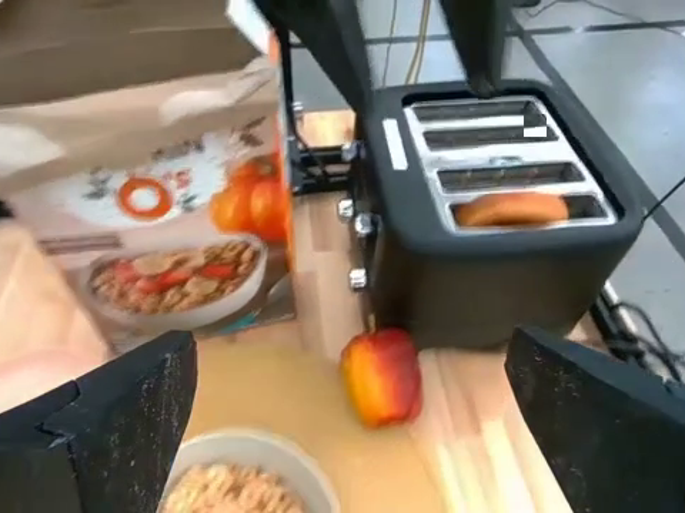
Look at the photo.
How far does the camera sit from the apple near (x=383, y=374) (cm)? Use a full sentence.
In this image, the depth of the apple near (x=383, y=374) is roughly 40.4 centimeters.
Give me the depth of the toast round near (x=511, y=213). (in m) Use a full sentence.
The distance from the camera to the toast round near (x=511, y=213) is 0.391 meters.
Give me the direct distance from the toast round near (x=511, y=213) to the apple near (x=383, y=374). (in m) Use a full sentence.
Taking depth into account, the toast round near (x=511, y=213) and the apple near (x=383, y=374) are 0.173 meters apart.
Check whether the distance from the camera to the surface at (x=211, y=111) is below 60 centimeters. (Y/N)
Y.
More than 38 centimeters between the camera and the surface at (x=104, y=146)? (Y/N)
N.
